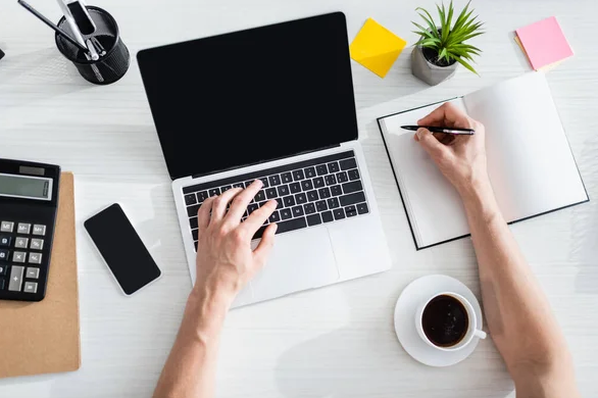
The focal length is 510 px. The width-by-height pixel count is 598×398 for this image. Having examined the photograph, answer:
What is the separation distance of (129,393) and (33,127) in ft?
1.79

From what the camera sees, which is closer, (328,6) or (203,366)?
(203,366)

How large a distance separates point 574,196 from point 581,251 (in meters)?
0.11

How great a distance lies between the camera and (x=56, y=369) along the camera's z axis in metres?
0.92

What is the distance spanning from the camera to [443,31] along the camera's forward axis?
3.13ft

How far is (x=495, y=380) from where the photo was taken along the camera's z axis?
963mm

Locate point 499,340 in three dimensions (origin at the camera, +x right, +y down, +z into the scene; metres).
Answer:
(0.37, 0.26, 0.95)

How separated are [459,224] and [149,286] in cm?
61

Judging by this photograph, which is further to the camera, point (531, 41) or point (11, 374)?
point (531, 41)

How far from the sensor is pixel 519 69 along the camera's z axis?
1073 millimetres

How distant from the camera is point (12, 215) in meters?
0.93

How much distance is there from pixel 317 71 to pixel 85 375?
698 millimetres

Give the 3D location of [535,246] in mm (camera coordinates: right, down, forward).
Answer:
(473, 95, 1018)

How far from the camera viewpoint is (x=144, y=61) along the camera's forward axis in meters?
0.86

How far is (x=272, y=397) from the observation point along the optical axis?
0.95 m

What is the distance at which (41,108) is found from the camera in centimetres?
101

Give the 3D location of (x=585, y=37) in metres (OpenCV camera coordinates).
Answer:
(0.61, -0.34, 1.08)

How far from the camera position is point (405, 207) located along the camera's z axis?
39.8 inches

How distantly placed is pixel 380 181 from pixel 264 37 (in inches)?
14.0

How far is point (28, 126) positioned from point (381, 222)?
2.36 feet
